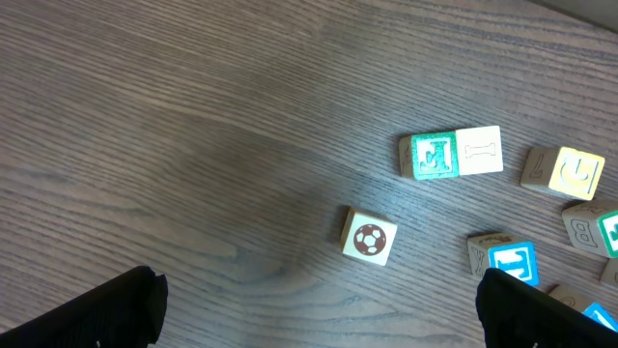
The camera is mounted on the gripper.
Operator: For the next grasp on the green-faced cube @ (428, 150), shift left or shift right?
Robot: Right, judging by the image.
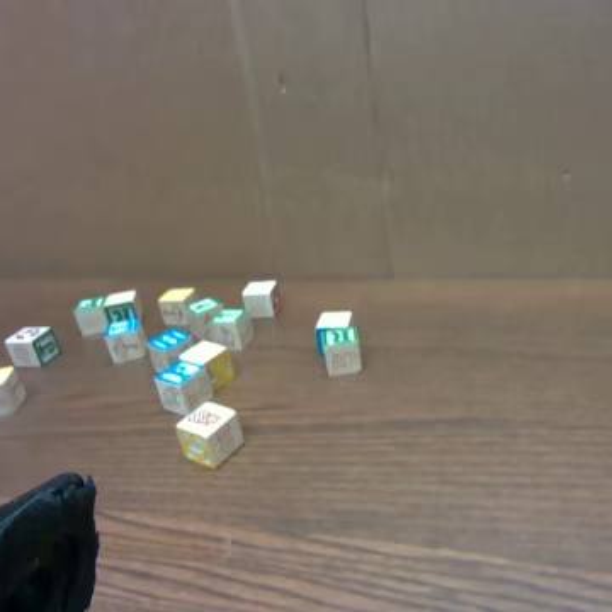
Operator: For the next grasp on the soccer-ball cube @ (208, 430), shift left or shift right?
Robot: Left, judging by the image.
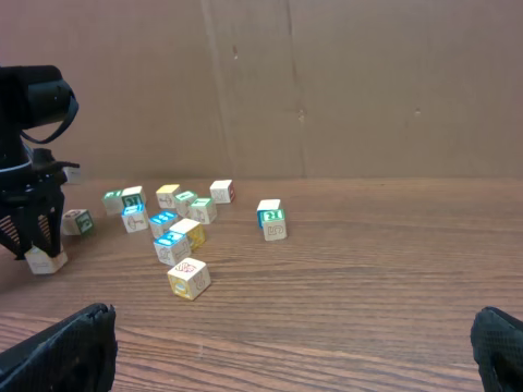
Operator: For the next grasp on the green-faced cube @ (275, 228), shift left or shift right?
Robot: Left, judging by the image.
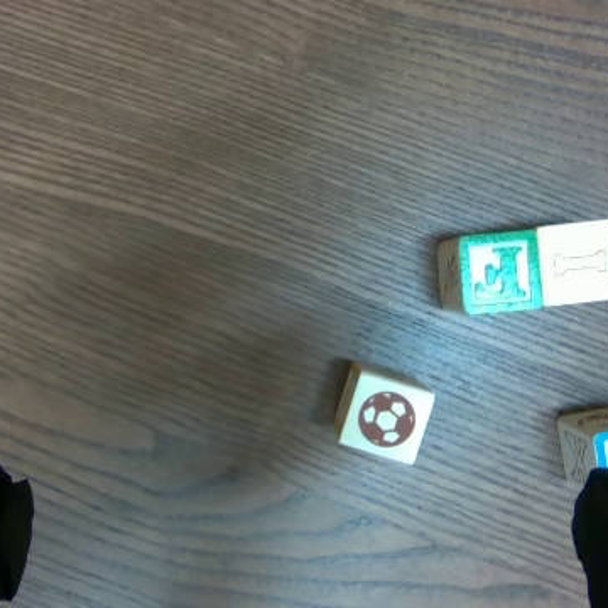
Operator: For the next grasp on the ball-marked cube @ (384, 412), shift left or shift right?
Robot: Right, judging by the image.
